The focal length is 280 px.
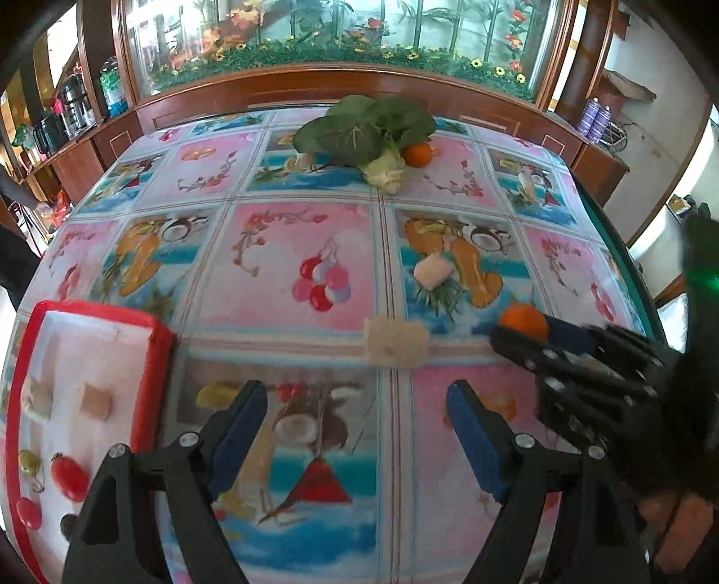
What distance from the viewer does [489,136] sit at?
31.2 centimetres

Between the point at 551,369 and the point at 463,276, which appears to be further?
the point at 463,276

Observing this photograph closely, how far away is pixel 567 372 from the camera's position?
9.7cm

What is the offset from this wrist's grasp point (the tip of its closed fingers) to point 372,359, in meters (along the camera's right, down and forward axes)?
(0.009, -0.009, 0.011)

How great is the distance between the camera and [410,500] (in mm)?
121

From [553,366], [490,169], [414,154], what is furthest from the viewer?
[490,169]

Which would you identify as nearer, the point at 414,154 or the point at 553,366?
the point at 553,366

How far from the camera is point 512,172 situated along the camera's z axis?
290mm

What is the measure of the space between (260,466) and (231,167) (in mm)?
294

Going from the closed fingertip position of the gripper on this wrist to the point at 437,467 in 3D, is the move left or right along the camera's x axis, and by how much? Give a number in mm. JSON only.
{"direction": "right", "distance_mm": 46}

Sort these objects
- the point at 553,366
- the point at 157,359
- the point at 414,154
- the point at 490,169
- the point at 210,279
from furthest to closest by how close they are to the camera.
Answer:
the point at 490,169 → the point at 414,154 → the point at 210,279 → the point at 157,359 → the point at 553,366

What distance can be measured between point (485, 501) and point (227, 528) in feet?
0.48

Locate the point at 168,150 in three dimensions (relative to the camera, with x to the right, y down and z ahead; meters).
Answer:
(-0.272, -0.231, 0.283)

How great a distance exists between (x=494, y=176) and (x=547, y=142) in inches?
40.98

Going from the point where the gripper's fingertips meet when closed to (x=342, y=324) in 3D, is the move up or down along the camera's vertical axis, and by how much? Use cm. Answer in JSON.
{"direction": "up", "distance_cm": 2.6}

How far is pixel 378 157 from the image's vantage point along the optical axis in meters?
0.22

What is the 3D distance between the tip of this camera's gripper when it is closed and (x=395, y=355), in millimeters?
25

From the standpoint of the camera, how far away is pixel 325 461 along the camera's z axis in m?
0.13

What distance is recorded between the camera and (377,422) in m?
0.14

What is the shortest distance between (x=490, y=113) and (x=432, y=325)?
113.9cm

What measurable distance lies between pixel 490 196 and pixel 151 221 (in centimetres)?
36.2

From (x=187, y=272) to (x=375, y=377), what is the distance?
6.30 inches

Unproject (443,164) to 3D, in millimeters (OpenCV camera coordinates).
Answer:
(103, -172, 283)

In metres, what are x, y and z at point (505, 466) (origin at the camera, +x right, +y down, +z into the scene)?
(0.044, 0.047, 0.063)

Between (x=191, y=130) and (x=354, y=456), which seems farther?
(x=191, y=130)

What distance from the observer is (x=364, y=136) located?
210 mm

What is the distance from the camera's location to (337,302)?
17.9 cm
